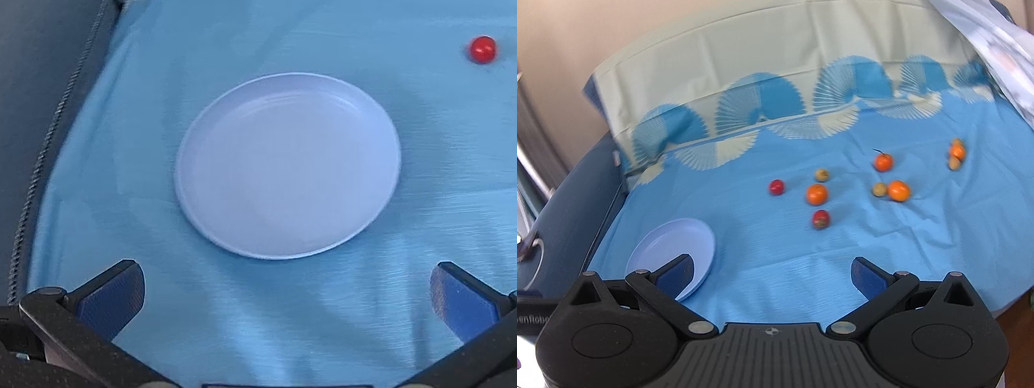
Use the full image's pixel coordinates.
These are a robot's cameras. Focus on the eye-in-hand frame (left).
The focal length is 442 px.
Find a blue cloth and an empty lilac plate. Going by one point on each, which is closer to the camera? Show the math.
Blue cloth: pixel (362, 12), depth ≈ 50.9 cm
Empty lilac plate: pixel (289, 167), depth ≈ 39.8 cm
Compare the depths: 39.8 < 50.9
Closer: empty lilac plate
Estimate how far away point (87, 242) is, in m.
0.366
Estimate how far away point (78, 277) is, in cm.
34.5
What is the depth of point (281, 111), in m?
0.429
